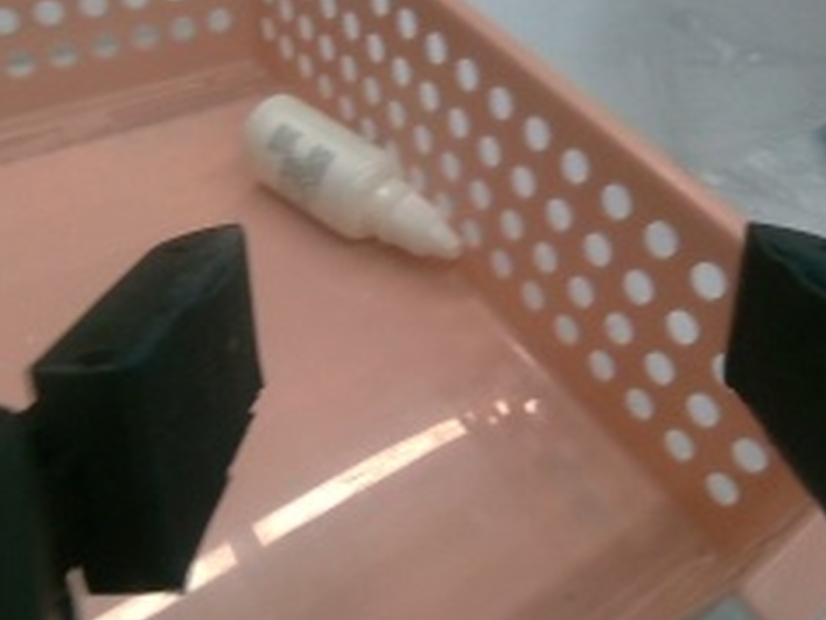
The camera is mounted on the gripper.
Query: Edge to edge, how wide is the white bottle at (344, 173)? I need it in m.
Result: The estimated width of the white bottle at (344, 173) is 0.030 m.
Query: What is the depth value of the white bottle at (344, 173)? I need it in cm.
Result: Seen from the camera, the white bottle at (344, 173) lies at a depth of 23.8 cm.
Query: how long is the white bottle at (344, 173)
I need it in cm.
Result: At full length, the white bottle at (344, 173) measures close to 8.3 cm.
